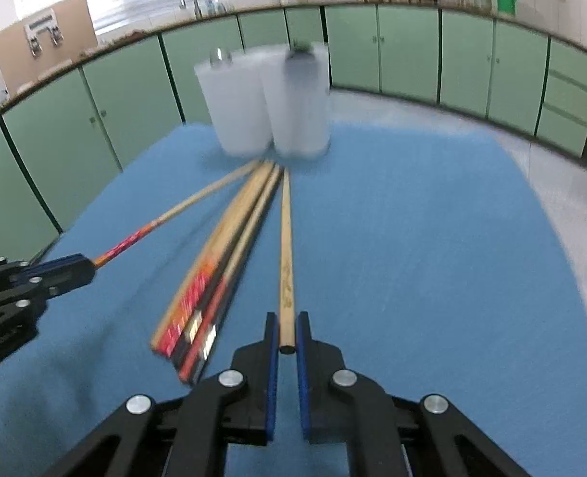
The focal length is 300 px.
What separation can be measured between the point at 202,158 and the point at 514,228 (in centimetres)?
38.2

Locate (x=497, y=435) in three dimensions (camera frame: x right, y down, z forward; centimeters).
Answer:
(11.7, 10.9, 10.8)

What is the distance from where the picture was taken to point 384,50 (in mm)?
1752

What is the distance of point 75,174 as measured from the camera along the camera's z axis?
3.608ft

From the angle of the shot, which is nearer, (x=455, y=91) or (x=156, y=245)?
(x=156, y=245)

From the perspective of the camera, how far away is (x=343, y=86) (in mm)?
2198

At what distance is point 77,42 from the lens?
36.86 inches

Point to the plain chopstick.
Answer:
(285,253)

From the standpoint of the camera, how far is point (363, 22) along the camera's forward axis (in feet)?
5.531

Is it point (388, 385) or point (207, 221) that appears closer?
point (388, 385)

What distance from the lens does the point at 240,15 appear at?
4.440 ft

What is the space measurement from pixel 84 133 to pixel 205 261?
4.358ft

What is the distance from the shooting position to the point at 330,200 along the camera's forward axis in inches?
10.77

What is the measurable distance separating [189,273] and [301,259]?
91 millimetres

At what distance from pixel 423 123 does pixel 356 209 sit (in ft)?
5.518

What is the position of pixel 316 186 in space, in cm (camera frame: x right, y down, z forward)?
(2.3, -5.3, 29.4)

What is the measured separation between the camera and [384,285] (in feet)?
0.647

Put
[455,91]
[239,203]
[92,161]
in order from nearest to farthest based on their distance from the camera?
[239,203], [92,161], [455,91]
